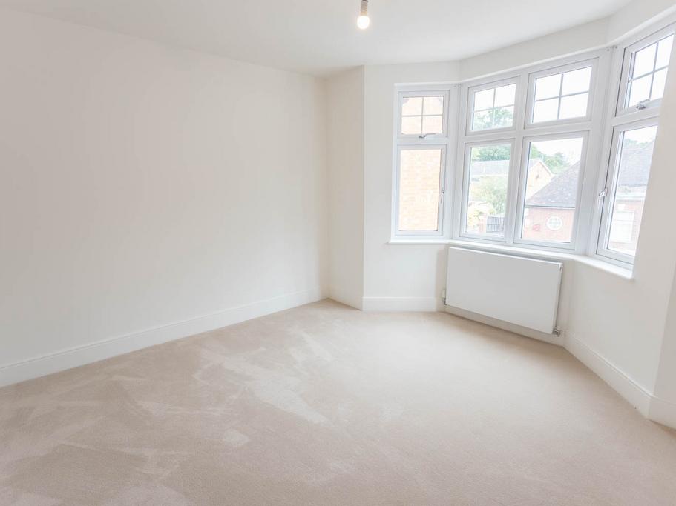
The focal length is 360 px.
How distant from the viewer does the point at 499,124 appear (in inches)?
139

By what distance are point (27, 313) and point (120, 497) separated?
171cm

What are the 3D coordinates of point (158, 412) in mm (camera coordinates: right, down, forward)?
(-1141, 1012, 2246)

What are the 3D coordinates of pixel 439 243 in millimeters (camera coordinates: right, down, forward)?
(1094, -103, 3882)

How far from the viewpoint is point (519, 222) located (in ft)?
11.6

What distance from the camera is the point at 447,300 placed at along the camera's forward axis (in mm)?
3892

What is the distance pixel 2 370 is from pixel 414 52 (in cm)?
416

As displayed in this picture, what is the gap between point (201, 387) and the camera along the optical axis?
2.53 m

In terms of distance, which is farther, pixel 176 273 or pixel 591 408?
pixel 176 273

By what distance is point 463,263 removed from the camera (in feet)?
12.1

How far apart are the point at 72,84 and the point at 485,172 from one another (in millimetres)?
3648

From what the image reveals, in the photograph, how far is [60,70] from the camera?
2.51 m

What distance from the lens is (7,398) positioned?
7.77 feet

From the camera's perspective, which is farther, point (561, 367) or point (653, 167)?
point (561, 367)

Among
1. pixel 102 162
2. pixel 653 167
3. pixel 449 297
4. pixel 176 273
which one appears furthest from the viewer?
pixel 449 297

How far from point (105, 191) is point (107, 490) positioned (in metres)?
2.10

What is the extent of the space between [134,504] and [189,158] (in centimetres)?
258

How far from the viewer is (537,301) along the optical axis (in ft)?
10.5

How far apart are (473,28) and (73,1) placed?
9.20 feet

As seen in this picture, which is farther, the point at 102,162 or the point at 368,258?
the point at 368,258

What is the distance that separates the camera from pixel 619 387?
2.52m

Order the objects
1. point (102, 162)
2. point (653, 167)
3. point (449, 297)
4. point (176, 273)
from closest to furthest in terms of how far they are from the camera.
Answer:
point (653, 167) < point (102, 162) < point (176, 273) < point (449, 297)

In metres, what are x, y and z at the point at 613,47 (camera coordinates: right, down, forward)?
(2.12, -1.59, 2.80)
